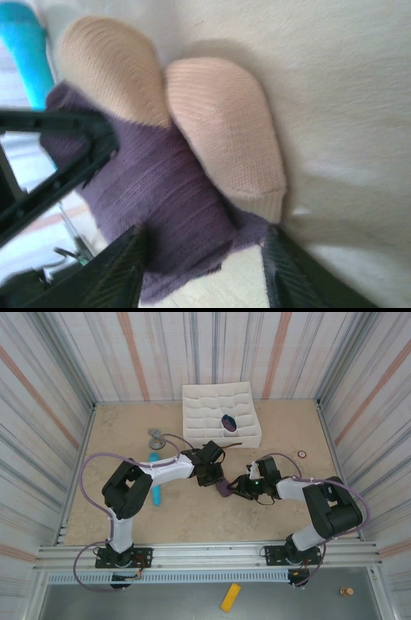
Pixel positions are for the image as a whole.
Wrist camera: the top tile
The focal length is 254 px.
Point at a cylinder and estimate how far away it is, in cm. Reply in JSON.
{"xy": [25, 45], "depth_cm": 29.1}
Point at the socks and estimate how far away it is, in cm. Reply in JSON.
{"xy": [167, 186], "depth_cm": 9.2}
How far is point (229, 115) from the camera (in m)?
0.08
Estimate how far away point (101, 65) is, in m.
0.09
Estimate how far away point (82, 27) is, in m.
0.08
